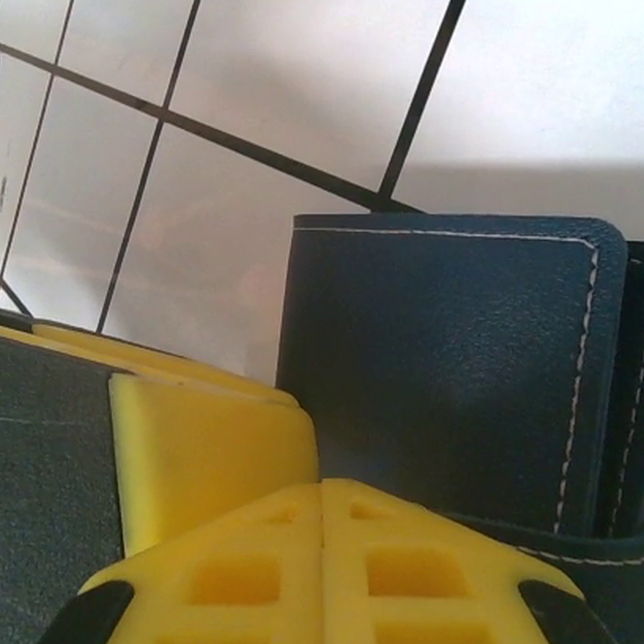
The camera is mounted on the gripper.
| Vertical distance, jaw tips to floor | 3.6 cm. |
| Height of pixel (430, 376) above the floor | 1.7 cm. |
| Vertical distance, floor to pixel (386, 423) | 1.6 cm. |
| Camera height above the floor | 10.7 cm. |
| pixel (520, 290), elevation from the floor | 1.8 cm. |
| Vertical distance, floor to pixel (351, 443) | 1.5 cm. |
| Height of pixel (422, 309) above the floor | 1.6 cm. |
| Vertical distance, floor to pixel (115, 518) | 6.3 cm. |
